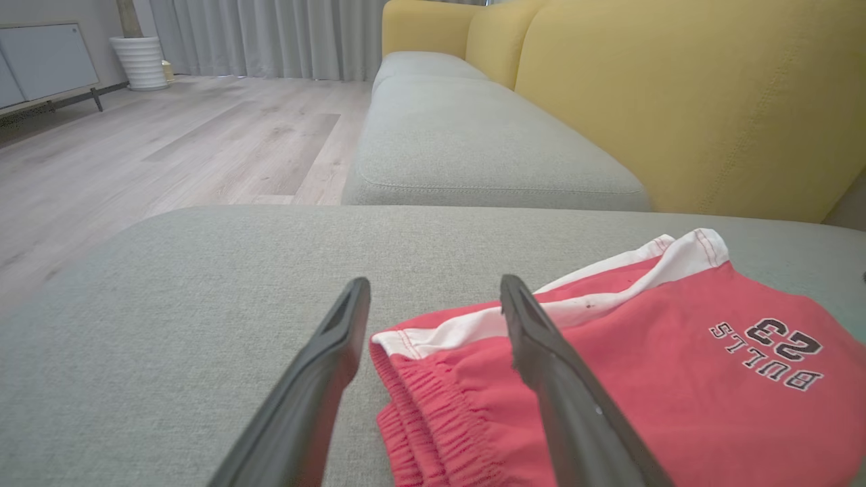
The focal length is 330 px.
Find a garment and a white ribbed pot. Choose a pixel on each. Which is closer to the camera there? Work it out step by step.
Garment: at (726, 362), depth ≈ 19.1 cm
White ribbed pot: at (139, 53), depth ≈ 238.1 cm
Compare the depths: 19.1 < 238.1
Closer to the camera: garment
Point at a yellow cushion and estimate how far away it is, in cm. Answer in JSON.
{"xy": [711, 88], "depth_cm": 52.5}
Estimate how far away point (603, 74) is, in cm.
80.7
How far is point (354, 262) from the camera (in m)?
0.284
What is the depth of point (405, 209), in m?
0.403
